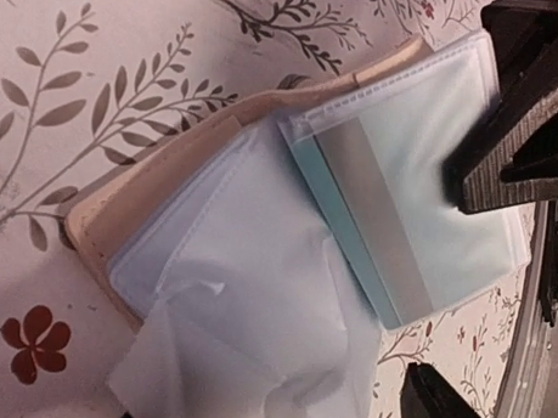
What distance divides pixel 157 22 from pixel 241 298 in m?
0.08

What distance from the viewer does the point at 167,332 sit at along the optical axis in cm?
8.7

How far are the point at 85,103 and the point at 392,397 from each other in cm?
16.3

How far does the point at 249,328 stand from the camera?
0.10 meters

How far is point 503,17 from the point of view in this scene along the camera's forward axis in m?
0.13

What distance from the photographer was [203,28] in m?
0.12

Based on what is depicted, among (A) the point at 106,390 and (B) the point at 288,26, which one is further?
(B) the point at 288,26

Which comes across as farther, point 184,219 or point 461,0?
point 461,0

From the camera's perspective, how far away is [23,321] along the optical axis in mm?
77

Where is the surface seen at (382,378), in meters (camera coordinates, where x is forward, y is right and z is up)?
(0.162, 0.043, -0.072)

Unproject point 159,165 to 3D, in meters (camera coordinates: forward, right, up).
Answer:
(0.104, -0.031, 0.011)

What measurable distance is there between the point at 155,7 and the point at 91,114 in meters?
0.04

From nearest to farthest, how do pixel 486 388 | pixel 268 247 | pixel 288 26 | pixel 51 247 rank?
pixel 51 247 < pixel 268 247 < pixel 288 26 < pixel 486 388

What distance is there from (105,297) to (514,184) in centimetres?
11.8

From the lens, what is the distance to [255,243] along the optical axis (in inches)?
4.27

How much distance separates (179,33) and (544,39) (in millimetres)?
127

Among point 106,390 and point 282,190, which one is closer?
point 106,390

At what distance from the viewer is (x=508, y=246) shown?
12.7cm

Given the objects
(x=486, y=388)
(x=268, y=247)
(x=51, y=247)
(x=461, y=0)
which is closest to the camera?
(x=51, y=247)

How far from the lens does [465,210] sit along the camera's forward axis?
114mm

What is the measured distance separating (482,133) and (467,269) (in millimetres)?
46

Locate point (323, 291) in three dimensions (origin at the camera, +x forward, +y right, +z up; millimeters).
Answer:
(119, 13, -24)

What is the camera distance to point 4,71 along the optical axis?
0.08 m
